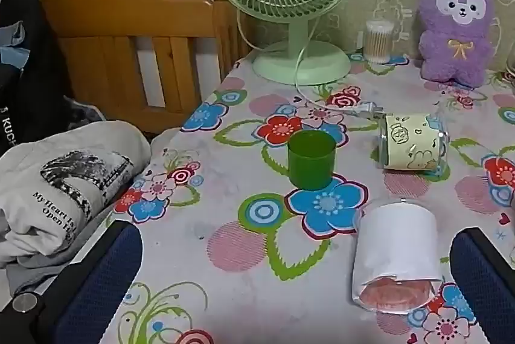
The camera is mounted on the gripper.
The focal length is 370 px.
Suppose I flip the picture like a mirror. Where does the plain white paper-wrapped cup at pixel <396, 253> land relative to the small solid green cup at pixel <311, 159>: left or right?
A: right
B: left
B
Going to the cream cup at pixel <411, 142> after the small solid green cup at pixel <311, 159>, would the gripper head right or left?
A: right
B: left
A
Scanning the photo bottom row first and moving up, which gets encountered later, the plain white paper-wrapped cup at pixel <396, 253> or the small solid green cup at pixel <311, 159>?
A: the plain white paper-wrapped cup
B: the small solid green cup
B
To tow the plain white paper-wrapped cup at pixel <396, 253> toward the nearer side edge of the picture, do you pull it left?
A: yes
B: no
B
